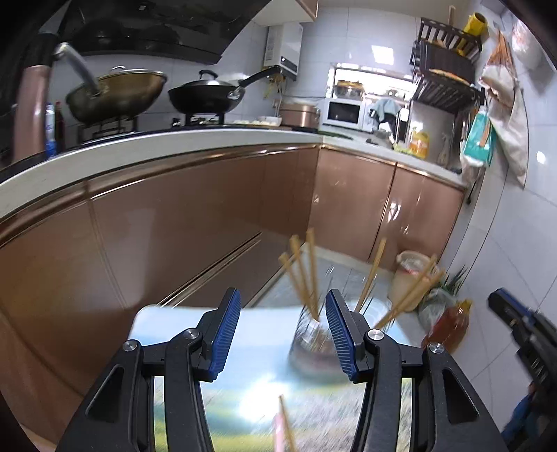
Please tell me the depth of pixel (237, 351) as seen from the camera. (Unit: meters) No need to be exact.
Looks like 0.35 m.
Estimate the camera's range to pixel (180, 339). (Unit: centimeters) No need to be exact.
About 7 cm.
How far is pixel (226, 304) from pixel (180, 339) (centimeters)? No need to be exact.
approx 3 cm
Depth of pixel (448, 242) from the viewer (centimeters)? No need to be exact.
Around 99 cm.
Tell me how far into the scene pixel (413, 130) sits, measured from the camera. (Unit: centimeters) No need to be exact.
Around 126 cm.
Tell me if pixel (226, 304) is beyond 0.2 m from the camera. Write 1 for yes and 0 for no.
0
